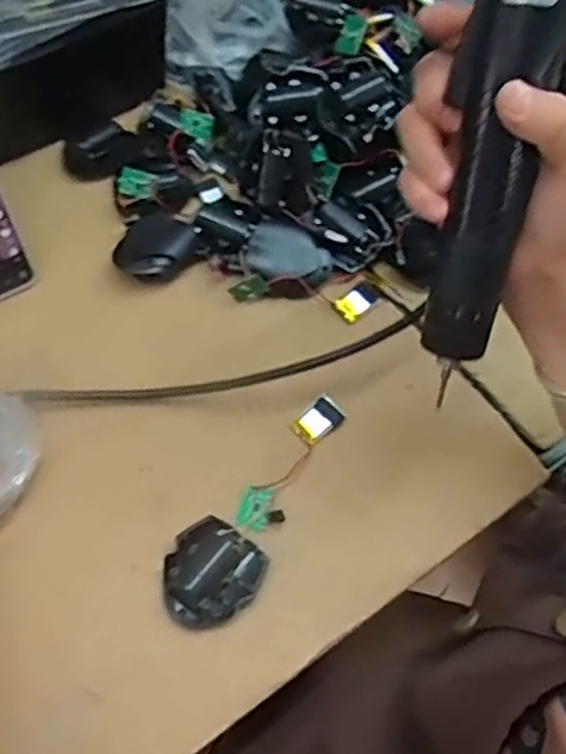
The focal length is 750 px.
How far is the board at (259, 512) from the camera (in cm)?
45.7
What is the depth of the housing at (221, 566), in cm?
43.0
